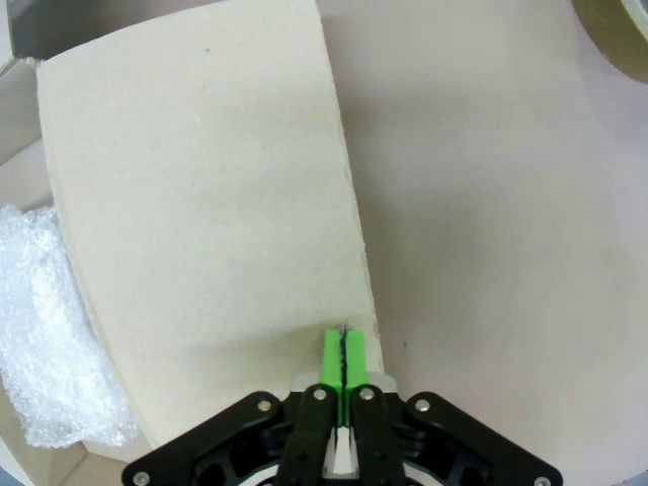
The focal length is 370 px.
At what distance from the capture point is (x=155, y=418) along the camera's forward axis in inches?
5.88

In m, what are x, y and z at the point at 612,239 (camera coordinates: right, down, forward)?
(0.192, -0.008, 0.187)

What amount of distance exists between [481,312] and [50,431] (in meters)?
0.321

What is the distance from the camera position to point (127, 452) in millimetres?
308

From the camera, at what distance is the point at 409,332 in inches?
8.88

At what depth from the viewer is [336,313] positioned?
144mm

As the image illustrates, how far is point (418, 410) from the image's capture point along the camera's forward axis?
3.72 inches

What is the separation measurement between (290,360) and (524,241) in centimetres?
15.6

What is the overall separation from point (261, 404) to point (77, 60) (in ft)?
0.485

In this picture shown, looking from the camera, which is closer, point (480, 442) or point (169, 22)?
point (480, 442)

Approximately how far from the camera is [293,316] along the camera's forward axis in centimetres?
14.4

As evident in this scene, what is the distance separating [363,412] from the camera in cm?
9.2

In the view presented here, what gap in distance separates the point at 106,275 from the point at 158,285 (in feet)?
0.077

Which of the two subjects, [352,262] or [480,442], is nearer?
[480,442]

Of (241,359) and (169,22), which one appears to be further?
(241,359)

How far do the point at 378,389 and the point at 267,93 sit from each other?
0.105 m

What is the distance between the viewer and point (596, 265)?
7.62 inches

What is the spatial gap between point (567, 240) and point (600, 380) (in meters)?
0.129

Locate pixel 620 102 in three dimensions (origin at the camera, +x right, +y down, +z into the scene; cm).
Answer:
(19.1, -9.6, 16.1)

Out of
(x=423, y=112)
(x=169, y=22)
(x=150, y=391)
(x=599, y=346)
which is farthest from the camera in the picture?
(x=599, y=346)

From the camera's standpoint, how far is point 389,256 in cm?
21.4

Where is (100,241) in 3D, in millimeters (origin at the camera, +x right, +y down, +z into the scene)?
(-89, -4, 125)

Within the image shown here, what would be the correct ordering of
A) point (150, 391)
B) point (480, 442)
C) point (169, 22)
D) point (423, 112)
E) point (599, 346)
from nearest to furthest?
point (480, 442) < point (169, 22) < point (150, 391) < point (423, 112) < point (599, 346)
